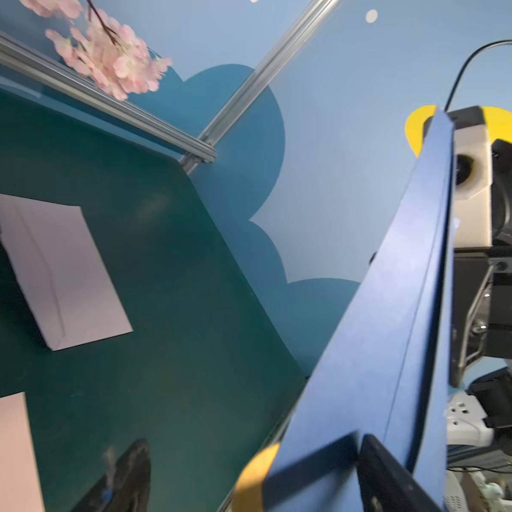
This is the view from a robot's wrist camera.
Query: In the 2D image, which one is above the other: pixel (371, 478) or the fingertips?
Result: the fingertips
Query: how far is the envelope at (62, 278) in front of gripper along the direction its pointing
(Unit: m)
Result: 0.277 meters
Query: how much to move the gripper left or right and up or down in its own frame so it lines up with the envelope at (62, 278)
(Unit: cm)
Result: left: 25.4 centimeters, down: 8.3 centimeters
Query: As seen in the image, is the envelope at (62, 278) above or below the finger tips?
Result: above
